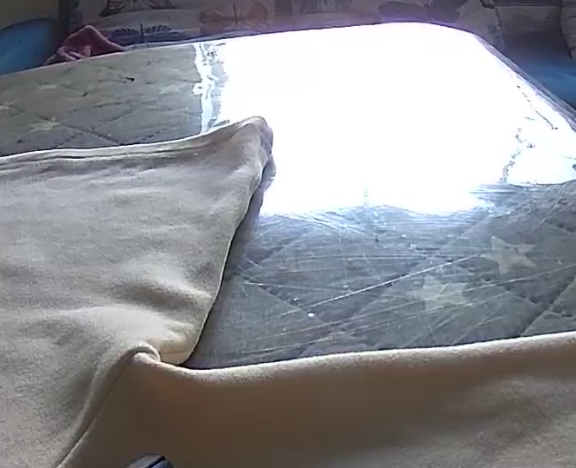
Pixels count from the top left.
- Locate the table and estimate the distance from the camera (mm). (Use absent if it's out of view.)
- (455, 248), 251 millimeters
